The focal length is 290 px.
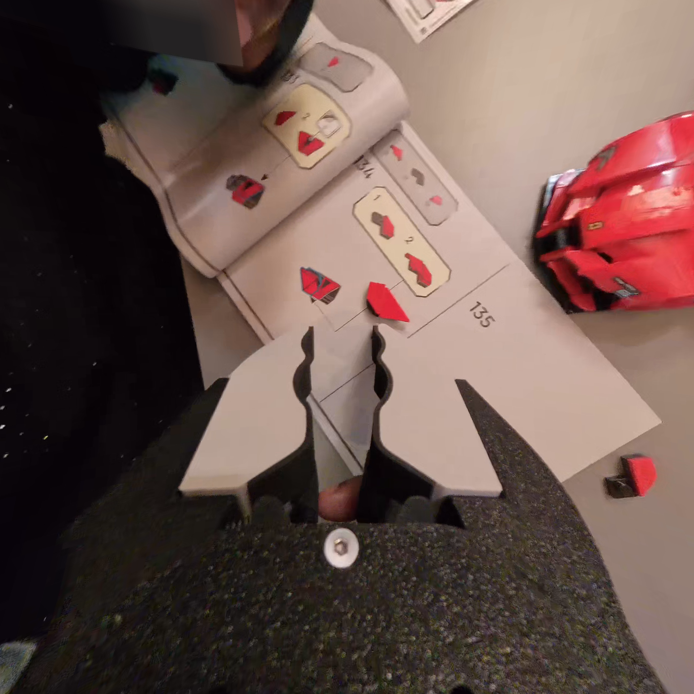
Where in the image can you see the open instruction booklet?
(488,394)

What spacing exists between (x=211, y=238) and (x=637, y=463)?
8.42 inches

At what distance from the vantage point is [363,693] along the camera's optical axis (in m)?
0.037

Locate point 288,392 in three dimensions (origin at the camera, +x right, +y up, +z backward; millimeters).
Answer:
(-18, -14, -88)

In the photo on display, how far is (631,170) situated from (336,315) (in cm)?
12.9

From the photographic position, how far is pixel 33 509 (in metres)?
0.150

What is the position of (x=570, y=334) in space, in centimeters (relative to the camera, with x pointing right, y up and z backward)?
(10.2, 0.6, -13.3)

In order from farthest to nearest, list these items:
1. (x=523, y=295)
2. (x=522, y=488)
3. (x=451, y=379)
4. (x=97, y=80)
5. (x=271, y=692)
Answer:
(x=97, y=80), (x=523, y=295), (x=451, y=379), (x=522, y=488), (x=271, y=692)

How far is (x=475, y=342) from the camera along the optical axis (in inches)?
5.52

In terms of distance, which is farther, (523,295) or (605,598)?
(523,295)

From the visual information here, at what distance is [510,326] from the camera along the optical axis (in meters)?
0.138

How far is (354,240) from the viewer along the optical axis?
5.95 inches

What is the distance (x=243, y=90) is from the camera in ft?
0.531

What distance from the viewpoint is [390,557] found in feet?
0.160

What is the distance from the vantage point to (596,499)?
12.9 centimetres

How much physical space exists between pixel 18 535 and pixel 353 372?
0.626ft

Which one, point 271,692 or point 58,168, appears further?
point 58,168

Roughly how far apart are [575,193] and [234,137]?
0.536 feet
